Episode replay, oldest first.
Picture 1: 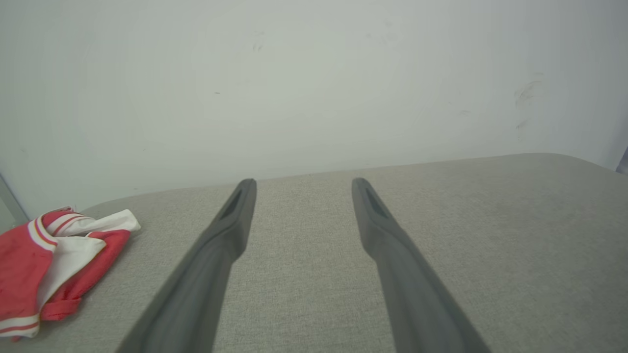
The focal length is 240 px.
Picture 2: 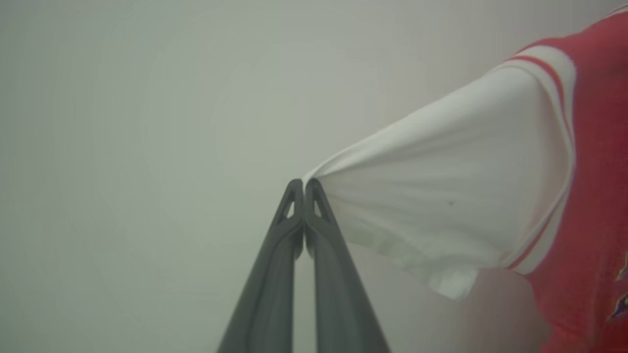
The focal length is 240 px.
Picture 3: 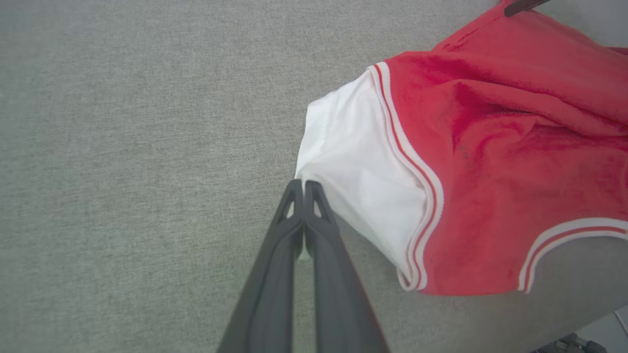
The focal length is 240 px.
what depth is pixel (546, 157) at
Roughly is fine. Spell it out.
One hundred eighty-two millimetres
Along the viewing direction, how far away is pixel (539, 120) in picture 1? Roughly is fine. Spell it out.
Six hundred eighty-nine millimetres
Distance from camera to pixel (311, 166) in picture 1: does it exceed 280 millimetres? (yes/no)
Yes
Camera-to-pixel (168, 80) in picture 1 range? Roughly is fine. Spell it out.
Five hundred thirty-one millimetres
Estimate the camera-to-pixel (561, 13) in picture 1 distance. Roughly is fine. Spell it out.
Five hundred seventy-three millimetres
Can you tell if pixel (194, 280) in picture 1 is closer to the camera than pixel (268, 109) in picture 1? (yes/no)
Yes
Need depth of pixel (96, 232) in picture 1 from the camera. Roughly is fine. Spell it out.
Two hundred ninety millimetres
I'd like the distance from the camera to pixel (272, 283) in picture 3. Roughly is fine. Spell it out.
Sixty millimetres
